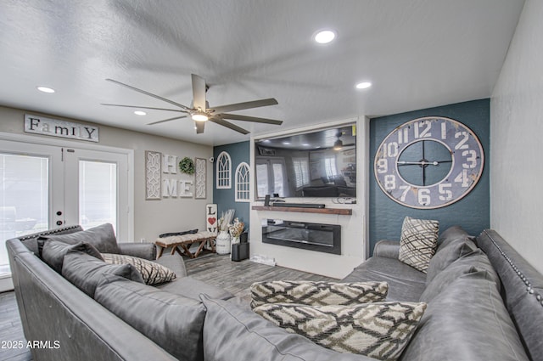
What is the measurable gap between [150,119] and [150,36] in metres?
2.17

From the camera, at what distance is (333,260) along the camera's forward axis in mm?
3584

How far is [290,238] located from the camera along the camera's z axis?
13.4 feet

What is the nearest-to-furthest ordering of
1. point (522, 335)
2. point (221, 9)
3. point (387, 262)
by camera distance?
point (522, 335), point (221, 9), point (387, 262)

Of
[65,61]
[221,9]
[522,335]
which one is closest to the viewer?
[522,335]

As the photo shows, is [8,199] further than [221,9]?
Yes

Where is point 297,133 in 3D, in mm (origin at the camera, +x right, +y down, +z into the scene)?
(446, -805, 4070)

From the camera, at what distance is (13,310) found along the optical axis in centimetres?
255

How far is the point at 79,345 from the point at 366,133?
137 inches

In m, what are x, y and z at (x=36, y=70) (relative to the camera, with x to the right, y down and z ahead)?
(-2.11, -0.99, 2.12)

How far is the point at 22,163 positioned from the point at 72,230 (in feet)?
5.32

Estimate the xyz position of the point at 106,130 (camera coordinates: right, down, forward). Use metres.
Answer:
(-2.73, -0.83, 3.91)

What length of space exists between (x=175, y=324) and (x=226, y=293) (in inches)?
44.4

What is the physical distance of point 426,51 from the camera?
5.97 feet

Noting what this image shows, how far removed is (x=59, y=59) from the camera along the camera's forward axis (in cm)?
195

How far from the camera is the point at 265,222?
444cm

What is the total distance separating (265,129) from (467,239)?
123 inches

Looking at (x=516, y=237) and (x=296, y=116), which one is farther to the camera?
(x=296, y=116)

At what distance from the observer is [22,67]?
6.78ft

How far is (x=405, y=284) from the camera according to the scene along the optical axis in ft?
6.71

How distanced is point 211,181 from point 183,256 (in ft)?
5.99

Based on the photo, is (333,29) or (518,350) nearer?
(518,350)

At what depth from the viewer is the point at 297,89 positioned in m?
2.56
